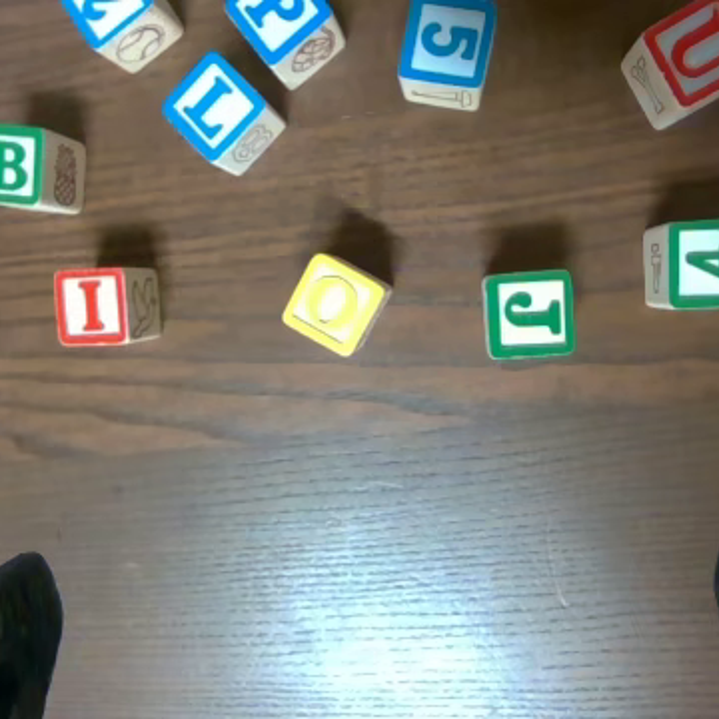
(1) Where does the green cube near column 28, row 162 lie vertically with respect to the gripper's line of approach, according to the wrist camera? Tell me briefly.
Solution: It's 1.4 inches up.
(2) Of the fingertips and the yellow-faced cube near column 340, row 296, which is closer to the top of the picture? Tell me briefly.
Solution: The yellow-faced cube near column 340, row 296 is nearer the top of the picture than the fingertips.
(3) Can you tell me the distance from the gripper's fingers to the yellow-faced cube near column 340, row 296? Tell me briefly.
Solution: The gap is 6.1 inches.
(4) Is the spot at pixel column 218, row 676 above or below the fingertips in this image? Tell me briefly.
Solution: In the image, the spot at pixel column 218, row 676 is below the fingertips.
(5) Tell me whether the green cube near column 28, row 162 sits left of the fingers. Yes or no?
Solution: yes
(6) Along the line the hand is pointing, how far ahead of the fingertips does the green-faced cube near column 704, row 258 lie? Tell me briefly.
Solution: About 5.7 inches, forward only.
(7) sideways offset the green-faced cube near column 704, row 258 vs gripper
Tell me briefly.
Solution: Should be 4.5 inches to the right.
